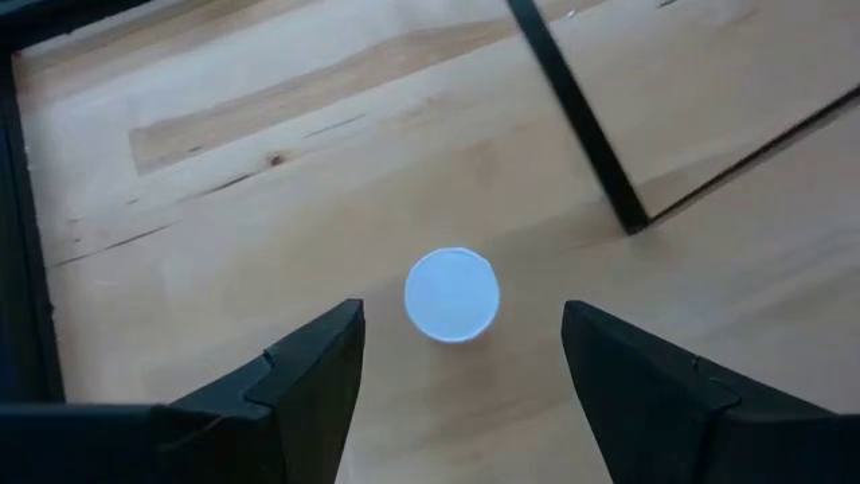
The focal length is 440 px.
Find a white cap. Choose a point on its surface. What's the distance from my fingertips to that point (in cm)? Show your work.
Where the fingertips would meet: pixel (473, 321), depth ≈ 11.0 cm
White cap: pixel (452, 284), depth ≈ 12.3 cm
Ahead = object depth − fingertip depth = 12.3 − 11.0 = 1.3 cm
Right of the fingertips ≈ -0.5 cm
Down from the fingertips ≈ -0.8 cm
Distance = √(ahead² + right² + down²) = √(1.3² + (-0.5)² + (-0.8)²) = 1.6 cm
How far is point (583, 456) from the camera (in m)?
0.161
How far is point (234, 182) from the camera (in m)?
0.195
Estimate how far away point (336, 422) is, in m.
0.083
